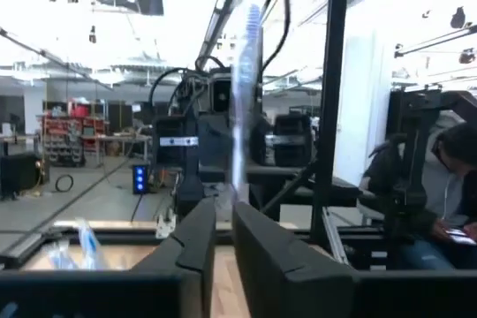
The plastic-wrapped toothbrush at pixel (94, 260) sideways from the fingers: how far? (Unit: cm) -> 11.7 left
The plastic-wrapped toothbrush at pixel (94, 260): how far in front of the fingers, along the direction the hand points? (Unit: cm) Just the number. -> 14.3
